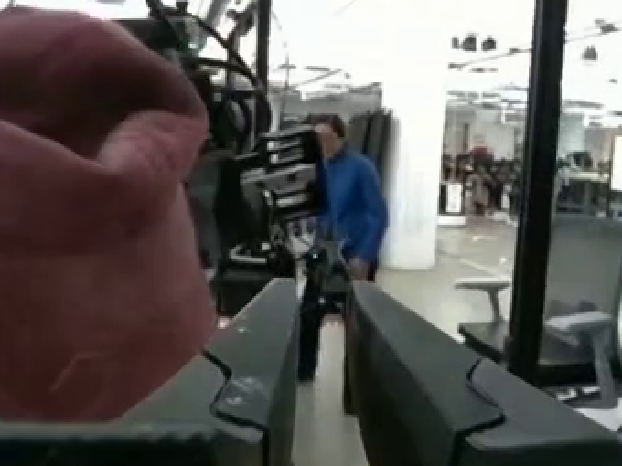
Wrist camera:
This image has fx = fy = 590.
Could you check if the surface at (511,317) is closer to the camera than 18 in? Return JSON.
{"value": false}
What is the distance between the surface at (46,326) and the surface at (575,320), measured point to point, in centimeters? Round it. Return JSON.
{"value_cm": 249}
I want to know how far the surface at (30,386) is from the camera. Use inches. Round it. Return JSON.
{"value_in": 9}
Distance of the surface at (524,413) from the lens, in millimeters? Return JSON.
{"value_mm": 63}
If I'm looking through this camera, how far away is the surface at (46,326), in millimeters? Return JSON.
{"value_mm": 220}
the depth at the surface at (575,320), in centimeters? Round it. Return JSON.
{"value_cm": 241}
